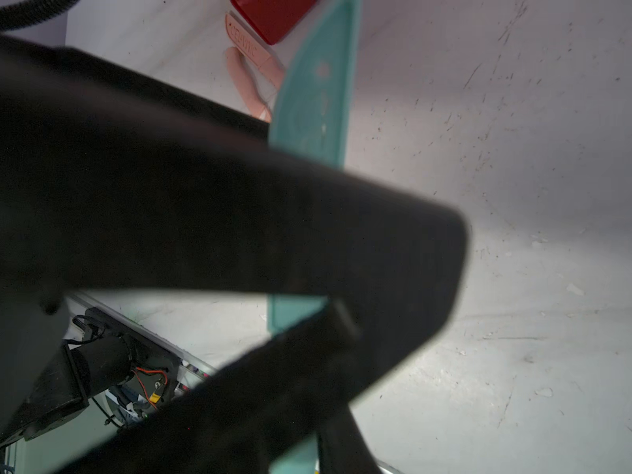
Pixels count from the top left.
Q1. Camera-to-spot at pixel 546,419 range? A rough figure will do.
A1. about 21 centimetres

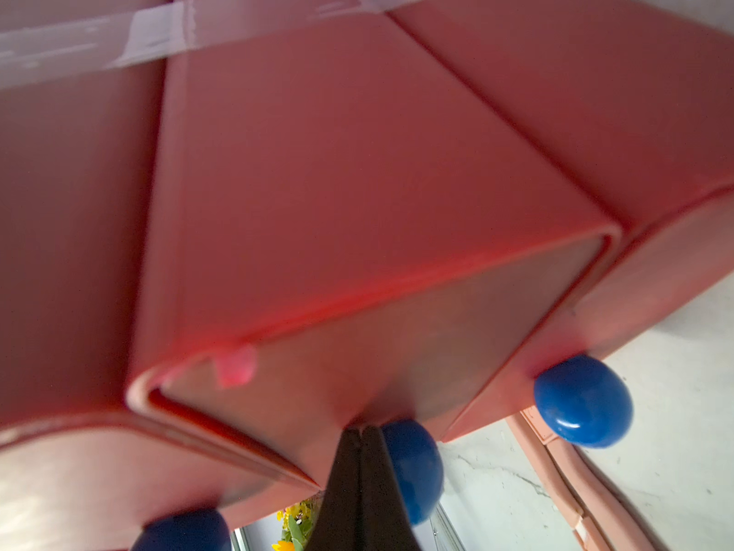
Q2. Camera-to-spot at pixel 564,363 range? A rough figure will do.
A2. about 11 centimetres

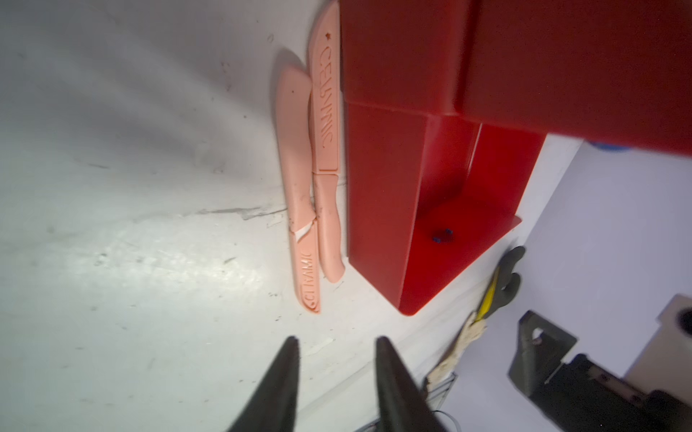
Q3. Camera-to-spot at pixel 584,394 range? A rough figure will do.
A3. about 21 centimetres

